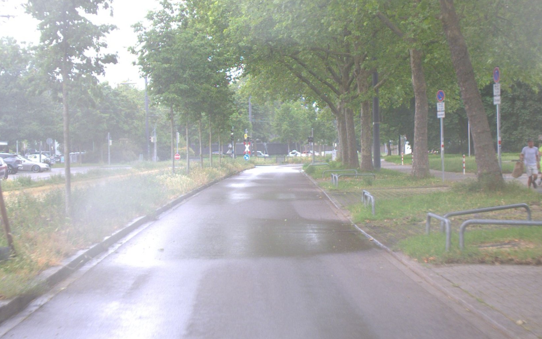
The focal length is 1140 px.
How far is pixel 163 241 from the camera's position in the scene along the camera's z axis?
1836 cm

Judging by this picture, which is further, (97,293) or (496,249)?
(496,249)

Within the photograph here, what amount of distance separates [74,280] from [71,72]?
778 cm

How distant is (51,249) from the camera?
1522cm

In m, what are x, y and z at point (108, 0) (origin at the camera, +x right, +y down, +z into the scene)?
(-3.00, -3.10, 20.96)

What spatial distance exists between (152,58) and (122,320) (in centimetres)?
3093

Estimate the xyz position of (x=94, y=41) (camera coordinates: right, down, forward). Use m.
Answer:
(-3.01, -2.17, 19.36)

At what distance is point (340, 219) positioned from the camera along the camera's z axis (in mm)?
24865

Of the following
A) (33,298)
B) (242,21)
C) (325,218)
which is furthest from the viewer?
(242,21)

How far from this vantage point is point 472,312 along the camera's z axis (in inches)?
423

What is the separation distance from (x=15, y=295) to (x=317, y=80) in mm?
61967

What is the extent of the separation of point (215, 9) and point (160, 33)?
13841 mm

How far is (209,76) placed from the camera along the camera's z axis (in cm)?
4788

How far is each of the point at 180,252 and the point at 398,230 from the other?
603 cm

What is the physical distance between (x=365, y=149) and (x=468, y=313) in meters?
54.1

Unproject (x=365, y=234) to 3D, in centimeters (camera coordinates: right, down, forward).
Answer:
(173, 117, 2072)

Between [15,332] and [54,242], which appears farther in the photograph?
[54,242]

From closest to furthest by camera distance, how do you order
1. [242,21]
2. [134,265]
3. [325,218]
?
[134,265] → [325,218] → [242,21]

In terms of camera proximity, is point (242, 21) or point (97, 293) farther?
point (242, 21)

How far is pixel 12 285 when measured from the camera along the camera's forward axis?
1058 cm

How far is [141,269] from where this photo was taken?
47.0 feet

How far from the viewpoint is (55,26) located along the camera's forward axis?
1961 centimetres

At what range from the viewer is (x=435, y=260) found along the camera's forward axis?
1482cm
